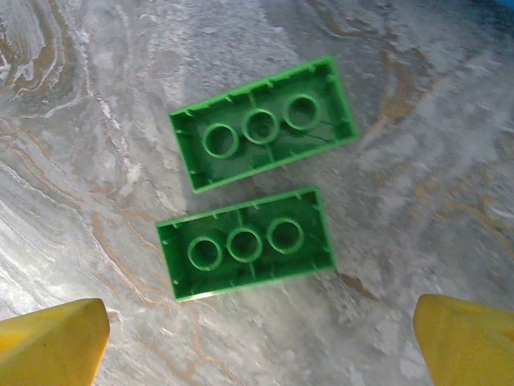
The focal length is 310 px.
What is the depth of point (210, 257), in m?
0.125
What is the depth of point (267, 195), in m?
0.139
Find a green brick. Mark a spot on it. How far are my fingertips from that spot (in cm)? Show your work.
Where the fingertips would meet: at (261, 312), depth ~ 9.3 cm
Green brick: at (279, 120), depth ~ 12.3 cm
Ahead = object depth - fingertip depth = 12.3 - 9.3 = 3.0 cm
Right of the fingertips ~ 0.7 cm
Down from the fingertips ~ -6.4 cm
Total distance = sqrt(ahead**2 + right**2 + down**2) = sqrt(3.0**2 + 0.7**2 + (-6.4)**2) = 7.1 cm
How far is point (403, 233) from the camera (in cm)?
13.6
